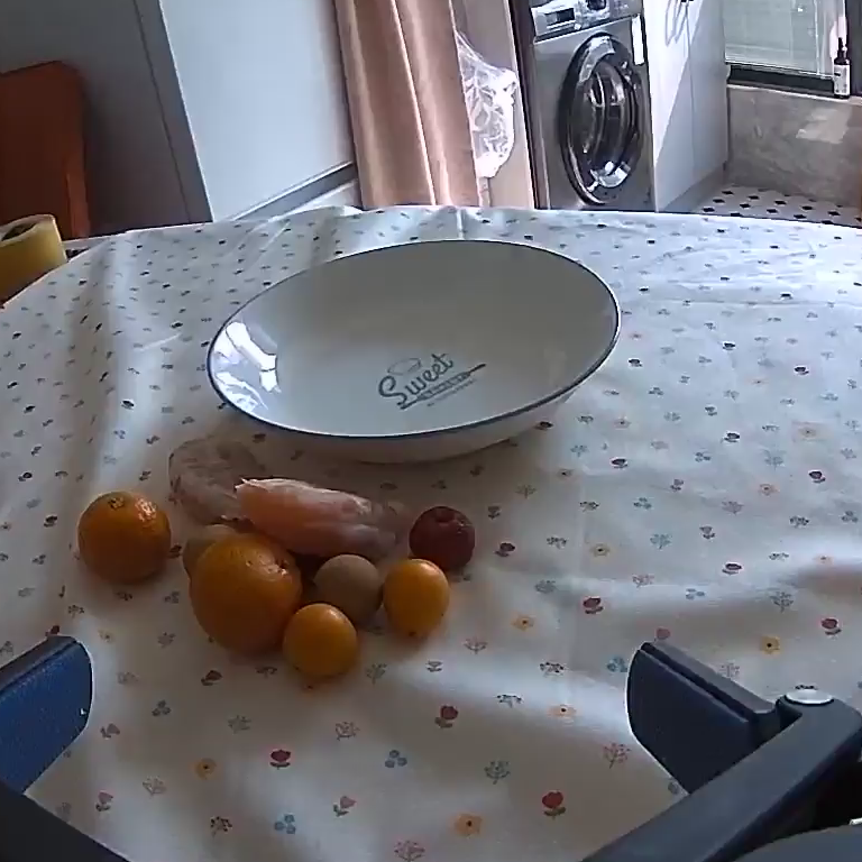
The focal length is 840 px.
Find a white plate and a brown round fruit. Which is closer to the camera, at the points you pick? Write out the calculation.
White plate: pixel (433, 348), depth ≈ 45.5 cm
Brown round fruit: pixel (440, 535), depth ≈ 31.5 cm
Compare the depths: 31.5 < 45.5
Closer: brown round fruit
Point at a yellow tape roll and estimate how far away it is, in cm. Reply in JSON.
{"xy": [16, 251], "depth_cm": 66.6}
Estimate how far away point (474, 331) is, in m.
0.456
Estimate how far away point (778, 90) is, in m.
2.376
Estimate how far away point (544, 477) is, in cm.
35.7
